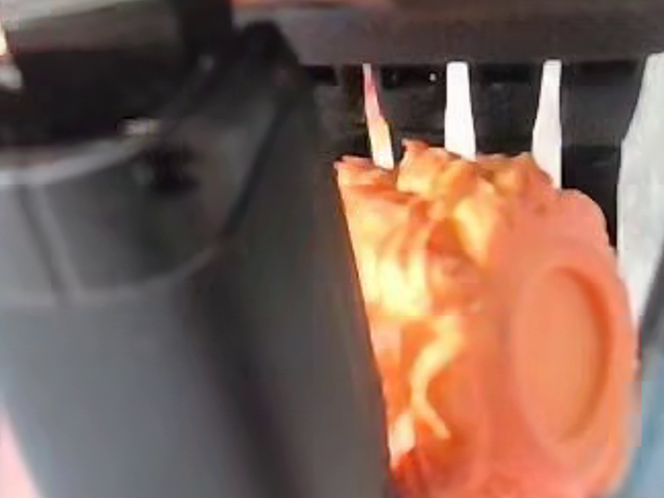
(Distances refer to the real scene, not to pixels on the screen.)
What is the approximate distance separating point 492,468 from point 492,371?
17 mm

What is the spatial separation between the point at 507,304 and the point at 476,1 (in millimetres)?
58

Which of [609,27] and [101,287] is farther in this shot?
[609,27]

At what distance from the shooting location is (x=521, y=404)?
99mm

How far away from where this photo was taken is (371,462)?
0.07 metres

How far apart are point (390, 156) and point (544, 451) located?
75 millimetres

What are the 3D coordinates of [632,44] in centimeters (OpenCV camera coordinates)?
(4.2, -2.9, 8.0)

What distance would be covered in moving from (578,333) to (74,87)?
0.314 ft

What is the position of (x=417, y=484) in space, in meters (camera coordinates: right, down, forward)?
(0.013, 0.037, 0.095)

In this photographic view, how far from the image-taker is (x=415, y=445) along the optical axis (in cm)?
9.5

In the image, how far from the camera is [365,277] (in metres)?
0.10

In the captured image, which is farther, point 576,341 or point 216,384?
point 576,341

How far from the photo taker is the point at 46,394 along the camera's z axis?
52mm

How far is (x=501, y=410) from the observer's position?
9.7cm

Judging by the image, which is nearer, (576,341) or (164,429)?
(164,429)

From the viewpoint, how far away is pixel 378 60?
91 mm

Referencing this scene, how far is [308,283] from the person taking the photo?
54 millimetres
